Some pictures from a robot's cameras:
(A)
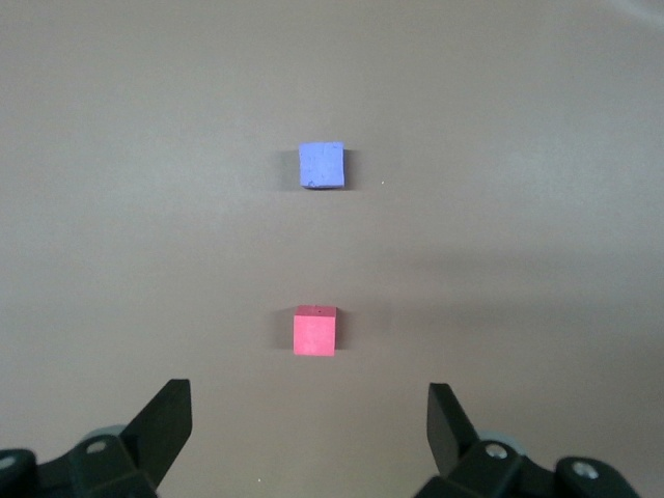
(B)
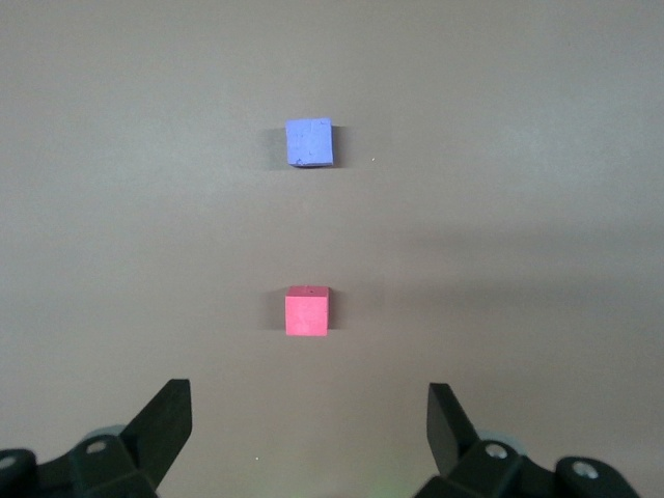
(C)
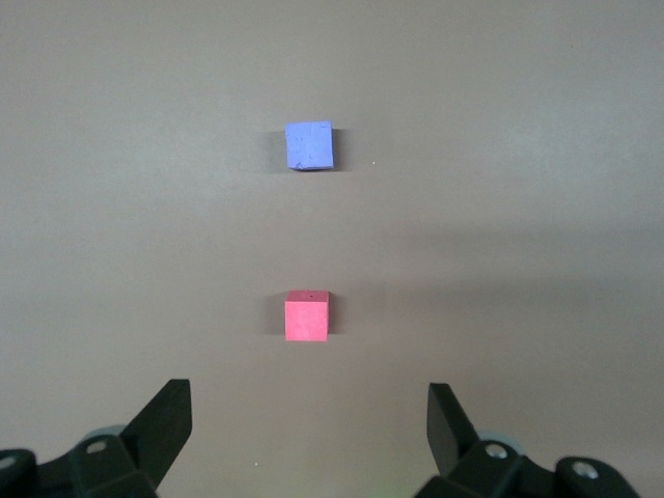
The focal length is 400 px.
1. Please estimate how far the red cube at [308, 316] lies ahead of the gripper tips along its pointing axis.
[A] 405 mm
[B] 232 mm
[A]
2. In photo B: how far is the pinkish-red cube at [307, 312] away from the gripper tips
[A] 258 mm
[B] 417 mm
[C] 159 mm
[B]
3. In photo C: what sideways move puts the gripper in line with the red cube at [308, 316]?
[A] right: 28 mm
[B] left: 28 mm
[B]
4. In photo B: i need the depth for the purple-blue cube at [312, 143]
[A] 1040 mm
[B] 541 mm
[B]
